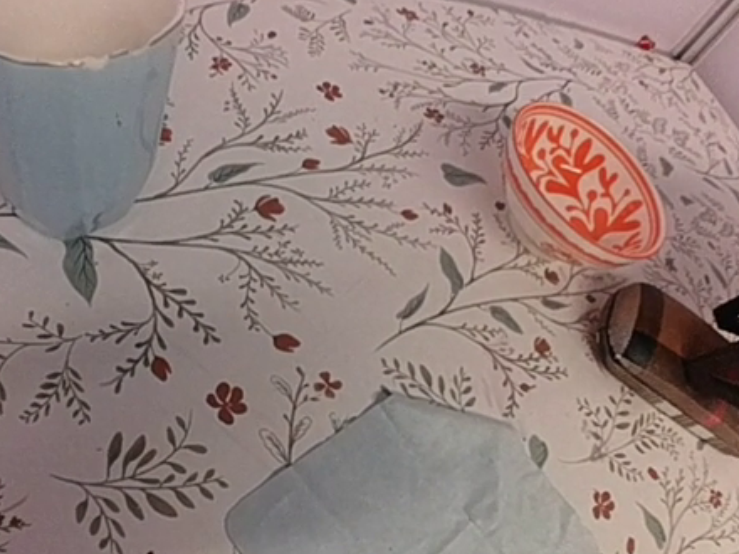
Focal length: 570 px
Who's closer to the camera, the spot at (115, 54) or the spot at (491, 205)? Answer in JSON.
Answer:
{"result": "spot at (115, 54)"}
